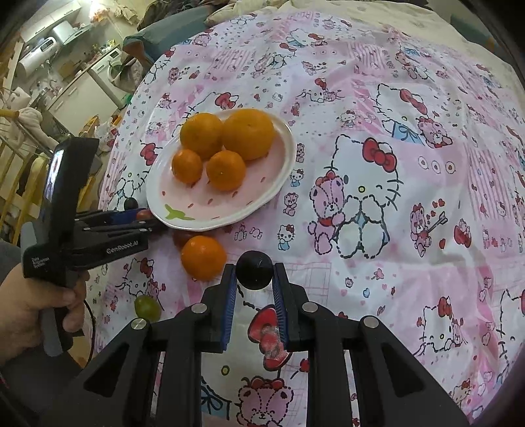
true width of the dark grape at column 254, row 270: 2.2 centimeters
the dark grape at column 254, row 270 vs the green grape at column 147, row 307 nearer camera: the dark grape
